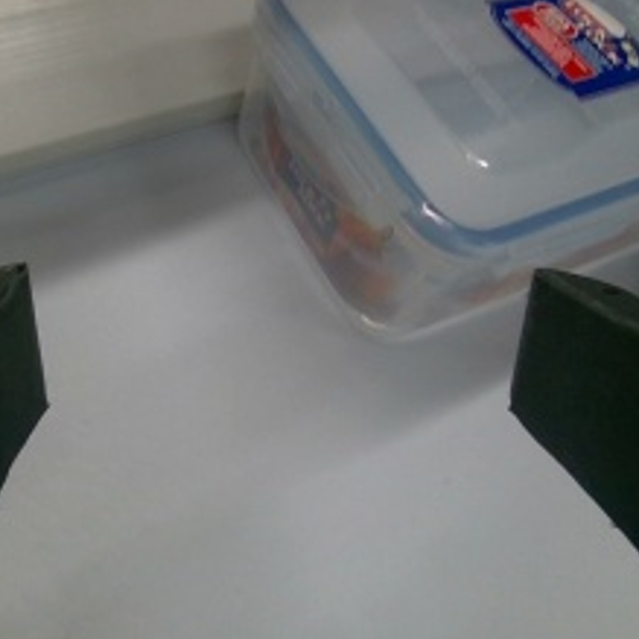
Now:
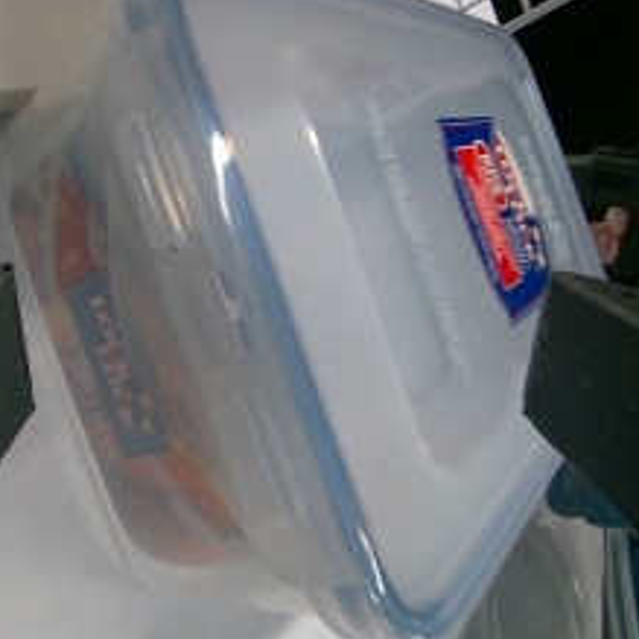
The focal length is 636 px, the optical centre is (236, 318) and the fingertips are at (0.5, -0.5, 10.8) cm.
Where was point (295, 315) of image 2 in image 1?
[364, 108]
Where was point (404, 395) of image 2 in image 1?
[454, 138]
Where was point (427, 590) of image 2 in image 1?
[484, 224]
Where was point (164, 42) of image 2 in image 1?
[272, 14]
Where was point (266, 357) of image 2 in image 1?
[351, 130]
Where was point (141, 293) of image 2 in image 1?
[303, 144]
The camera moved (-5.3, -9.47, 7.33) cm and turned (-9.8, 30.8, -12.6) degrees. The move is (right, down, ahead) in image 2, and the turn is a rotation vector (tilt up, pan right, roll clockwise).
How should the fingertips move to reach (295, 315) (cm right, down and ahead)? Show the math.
Match in image 1: (364, 108)
Lens distortion: small
With the camera's turn undone = (364, 108) rotated by (9.8, -30.8, 12.6) degrees = (72, -31)
Parallax in y = -31 - 315 = -346 px
Pixels from centre = -31 - 318 = -349 px
Depth = (focal length × move down - pixels from centre × move ahead) / parallax = (636 × (-9.47) - (-349) × 7.33) / (-346) = (-6022.92 - (-2558.17)) / (-346) = -3464.75 / (-346) = 10.0 cm
Right of the camera = (x - centre x) × depth / focal length = (295 - 236) × 10.0 / 636 = 0.9 cm
Down from the camera = (y - centre y) × depth / focal length = (315 - 318) × 10.0 / 636 = 0.0 cm
From the fingertips = (right, down, depth) - fingertips = (0.9, 0.0, 10.0) - (0.5, -0.5, 10.8) = (0.4, 0.5, -0.8) cm
Between the fingers? yes
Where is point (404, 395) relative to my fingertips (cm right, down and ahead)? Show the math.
Match in image 1: (454, 138)
Lens distortion: small
With the camera's turn undone = (454, 138) rotated by (9.8, -30.8, 12.6) degrees = (153, 40)
Parallax in y = 40 - 395 = -355 px
Pixels from centre = 40 - 318 = -278 px
Depth = (focal length × move down - pixels from centre × move ahead) / parallax = (636 × (-9.47) - (-278) × 7.33) / (-355) = (-6022.92 - (-2037.74)) / (-355) = -3985.18 / (-355) = 11.2 cm
Right of the camera = (x - centre x) × depth / focal length = (404 - 236) × 11.2 / 636 = 3.0 cm
Down from the camera = (y - centre y) × depth / focal length = (395 - 318) × 11.2 / 636 = 1.4 cm
From the fingertips = (right, down, depth) - fingertips = (3.0, 1.4, 11.2) - (0.5, -0.5, 10.8) = (2.5, 1.9, 0.4) cm
Between the fingers? no
